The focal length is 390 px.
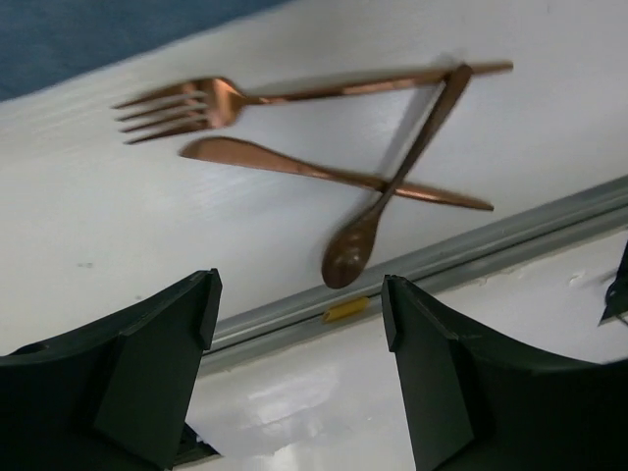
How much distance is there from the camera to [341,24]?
0.193 m

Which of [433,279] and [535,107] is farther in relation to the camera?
[433,279]

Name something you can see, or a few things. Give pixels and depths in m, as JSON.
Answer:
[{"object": "copper fork", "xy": [196, 104], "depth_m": 0.199}]

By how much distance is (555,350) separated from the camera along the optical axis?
398 millimetres

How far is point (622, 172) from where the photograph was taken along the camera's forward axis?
28.7 centimetres

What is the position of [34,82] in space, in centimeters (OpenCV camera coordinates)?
(-12.8, -7.1, 17.4)

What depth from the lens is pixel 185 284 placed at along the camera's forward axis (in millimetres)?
129

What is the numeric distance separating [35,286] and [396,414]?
1.150 feet

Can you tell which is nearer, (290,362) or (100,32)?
(100,32)

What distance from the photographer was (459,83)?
212 mm

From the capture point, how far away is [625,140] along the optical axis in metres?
0.271

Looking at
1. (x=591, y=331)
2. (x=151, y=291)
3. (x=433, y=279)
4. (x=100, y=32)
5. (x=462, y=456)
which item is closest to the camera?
(x=462, y=456)

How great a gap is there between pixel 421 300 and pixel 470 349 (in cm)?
3.7

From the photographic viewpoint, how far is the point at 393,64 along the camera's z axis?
20.9 centimetres

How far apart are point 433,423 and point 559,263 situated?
0.285 m

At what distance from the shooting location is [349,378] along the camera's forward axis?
1.164ft

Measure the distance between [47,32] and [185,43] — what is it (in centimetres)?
5.7

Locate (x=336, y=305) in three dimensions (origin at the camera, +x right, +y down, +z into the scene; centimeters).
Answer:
(1.8, 5.3, 31.0)
